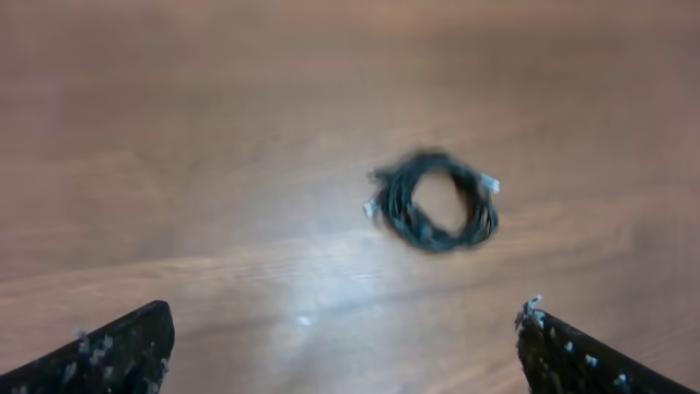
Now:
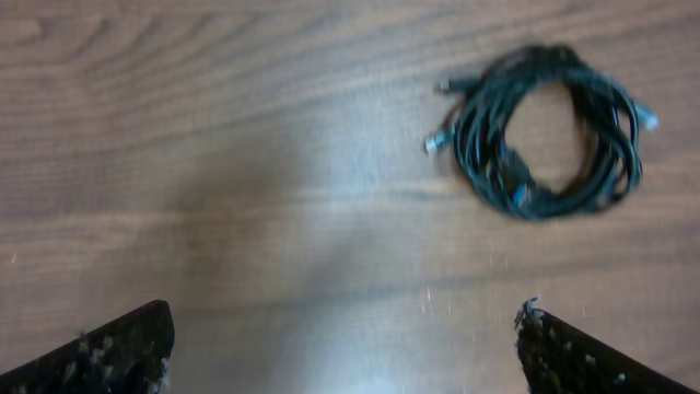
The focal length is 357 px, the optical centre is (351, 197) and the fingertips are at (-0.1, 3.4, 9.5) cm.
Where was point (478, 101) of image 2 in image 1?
[394, 181]
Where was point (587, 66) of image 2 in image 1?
[455, 159]
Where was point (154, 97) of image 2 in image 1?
[200, 190]
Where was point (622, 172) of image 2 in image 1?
[487, 218]
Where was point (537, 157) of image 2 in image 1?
[436, 212]
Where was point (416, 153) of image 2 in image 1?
[360, 214]
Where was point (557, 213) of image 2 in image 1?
[453, 244]
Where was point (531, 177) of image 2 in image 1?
[431, 222]
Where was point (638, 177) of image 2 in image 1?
[495, 221]
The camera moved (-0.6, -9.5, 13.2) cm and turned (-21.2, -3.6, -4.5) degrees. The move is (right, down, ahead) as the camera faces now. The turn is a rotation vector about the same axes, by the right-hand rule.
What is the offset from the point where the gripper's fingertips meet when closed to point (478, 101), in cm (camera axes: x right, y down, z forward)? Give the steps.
Match in image 1: (394, 181)
Lens distortion: small
Corrected for the turn = (394, 181) rotated by (21.2, 3.6, 4.5) degrees = (429, 44)
Disparity in y = 44 − 101 = -57 px
Pixels from centre = 44 − 197 = -153 px
Depth = (focal length × move down − pixels from centre × move ahead) / disparity = (357 × (-9.5) − (-153) × 13.2) / (-57) = (-3391.5 − (-2019.6)) / (-57) = -1371.9 / (-57) = 24.1 cm
Right of the camera = (x − centre x) × depth / focal length = (478 − 351) × 24.1 / 357 = 8.6 cm
Down from the camera = (y − centre y) × depth / focal length = (101 − 197) × 24.1 / 357 = -6.5 cm
Offset = (right, down, depth) − fingertips = (8.6, -6.5, 24.1) − (-0.1, 3.4, 9.5) = (8.7, -9.9, 14.6) cm
Between the fingers? no
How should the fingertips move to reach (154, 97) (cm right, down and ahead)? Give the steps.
Match in image 1: (200, 190)
Lens distortion: small
Corrected for the turn = (200, 190) rotated by (21.2, 3.6, 4.5) degrees = (221, 40)
Disparity in x = 221 − 154 = 67 px
Pixels from centre = 221 − 351 = -130 px
Depth = (focal length × move right − pixels from centre × move ahead) / disparity = (357 × (-0.6) − (-130) × 13.2) / 67 = (-214.2 − (-1716)) / 67 = 1501.8 / 67 = 22.4 cm
Right of the camera = (x − centre x) × depth / focal length = (154 − 351) × 22.4 / 357 = -12.4 cm
Down from the camera = (y − centre y) × depth / focal length = (97 − 197) × 22.4 / 357 = -6.3 cm
Offset = (right, down, depth) − fingertips = (-12.4, -6.3, 22.4) − (-0.1, 3.4, 9.5) = (-12.3, -9.7, 12.9) cm
Between the fingers? no
